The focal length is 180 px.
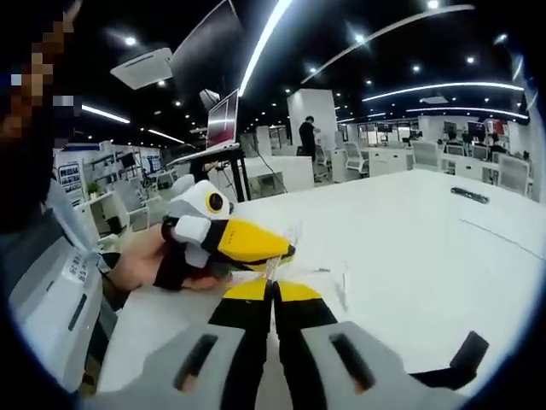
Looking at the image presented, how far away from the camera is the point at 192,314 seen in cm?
14.6

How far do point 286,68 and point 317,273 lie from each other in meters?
4.309

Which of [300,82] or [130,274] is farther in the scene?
[300,82]

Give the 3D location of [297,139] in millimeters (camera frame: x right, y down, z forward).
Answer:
(676, -1708, 4622)

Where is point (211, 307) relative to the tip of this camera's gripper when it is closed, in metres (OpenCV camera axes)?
(-0.075, 0.053, 0.031)

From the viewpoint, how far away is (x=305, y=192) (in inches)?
21.58

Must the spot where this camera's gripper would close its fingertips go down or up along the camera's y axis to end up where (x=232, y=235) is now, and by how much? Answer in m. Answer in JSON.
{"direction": "up", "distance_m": 0.032}

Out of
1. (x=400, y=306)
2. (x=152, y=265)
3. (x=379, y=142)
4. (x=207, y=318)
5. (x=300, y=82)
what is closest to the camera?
(x=400, y=306)

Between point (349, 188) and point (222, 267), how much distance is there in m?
0.481

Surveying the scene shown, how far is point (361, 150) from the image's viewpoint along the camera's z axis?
2.818 metres

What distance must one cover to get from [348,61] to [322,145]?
7.225ft

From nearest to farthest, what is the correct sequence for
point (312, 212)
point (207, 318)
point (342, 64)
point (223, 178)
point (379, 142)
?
point (207, 318) → point (312, 212) → point (223, 178) → point (342, 64) → point (379, 142)

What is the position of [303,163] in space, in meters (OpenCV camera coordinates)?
(0.360, -0.458, 2.037)

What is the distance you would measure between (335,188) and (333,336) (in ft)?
1.794

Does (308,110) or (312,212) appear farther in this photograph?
(308,110)

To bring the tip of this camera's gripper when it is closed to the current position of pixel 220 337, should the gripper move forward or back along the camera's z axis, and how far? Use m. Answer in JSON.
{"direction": "back", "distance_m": 0.075}

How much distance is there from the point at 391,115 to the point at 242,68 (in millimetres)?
4696

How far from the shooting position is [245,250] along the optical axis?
11.9 cm

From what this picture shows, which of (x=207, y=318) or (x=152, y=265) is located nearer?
(x=207, y=318)

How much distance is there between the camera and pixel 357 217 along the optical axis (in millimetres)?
324

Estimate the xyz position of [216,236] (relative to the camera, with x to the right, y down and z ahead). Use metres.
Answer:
(-0.042, 0.025, 0.128)

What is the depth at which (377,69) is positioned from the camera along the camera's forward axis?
9.136 ft

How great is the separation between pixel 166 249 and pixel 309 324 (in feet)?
0.553

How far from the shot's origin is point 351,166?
305.3cm

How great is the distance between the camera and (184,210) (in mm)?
156

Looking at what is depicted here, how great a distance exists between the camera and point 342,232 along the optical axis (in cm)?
27.7

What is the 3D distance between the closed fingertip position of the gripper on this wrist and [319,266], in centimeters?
9.6
